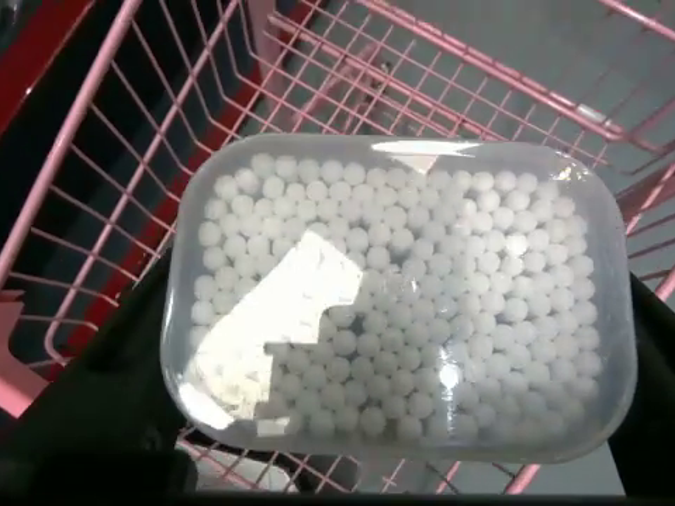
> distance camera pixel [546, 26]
992 mm
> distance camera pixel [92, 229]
885 mm
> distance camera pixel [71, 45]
566 mm
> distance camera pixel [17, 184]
646 mm
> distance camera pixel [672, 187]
338 mm
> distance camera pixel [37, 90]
564 mm
